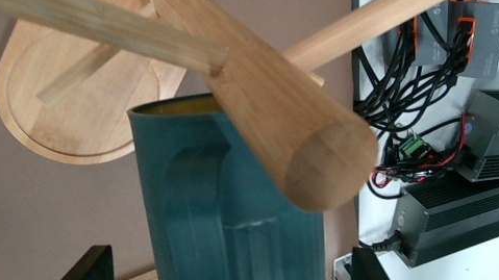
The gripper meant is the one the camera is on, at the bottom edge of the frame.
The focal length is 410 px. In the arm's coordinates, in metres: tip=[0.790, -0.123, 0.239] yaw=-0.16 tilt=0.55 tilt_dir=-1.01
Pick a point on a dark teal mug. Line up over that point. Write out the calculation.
Dark teal mug: pixel (239, 254)
Going straight down, the gripper lands at: (232, 270)
Offset right in the picture: about -0.001 m
Offset up in the picture: about 0.026 m
Picture right, in the arm's axes = (cos(yaw), sin(yaw)) = (cos(-0.16), sin(-0.16)) = (0.987, -0.159)
Picture up, in the arm's axes = (-sin(yaw), cos(yaw)) = (0.159, 0.987)
Move = offset right * picture right + offset up * picture up = -0.001 * (0.987, -0.159) + 0.026 * (0.159, 0.987) = (0.003, 0.026) m
New position = tip + move = (0.790, -0.123) + (0.003, 0.026) = (0.793, -0.097) m
Length of the move = sqrt(0.003^2 + 0.026^2) = 0.026 m
Lined up already (within 0.02 m)? 0.026 >= 0.02, so no
